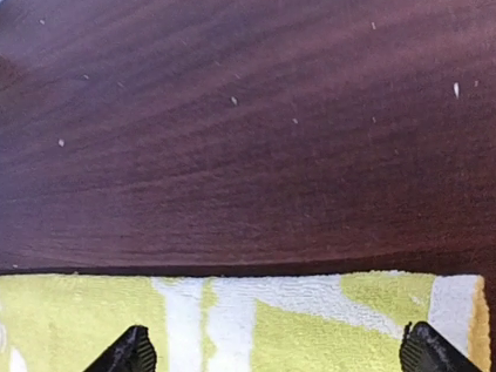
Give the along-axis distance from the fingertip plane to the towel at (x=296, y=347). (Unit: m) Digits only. 0.032
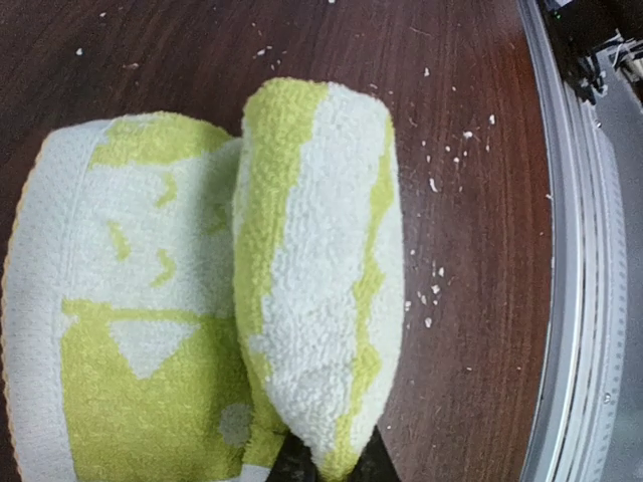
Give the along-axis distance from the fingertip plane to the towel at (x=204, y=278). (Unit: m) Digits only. 0.008
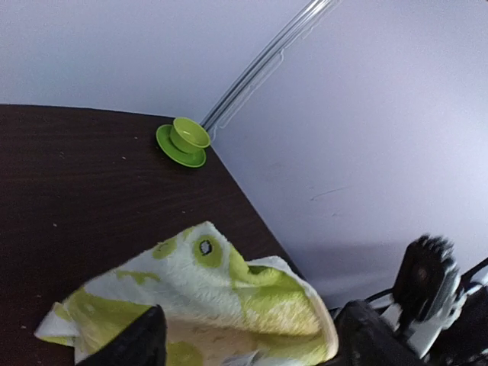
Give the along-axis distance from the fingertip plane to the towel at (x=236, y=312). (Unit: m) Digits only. 0.038
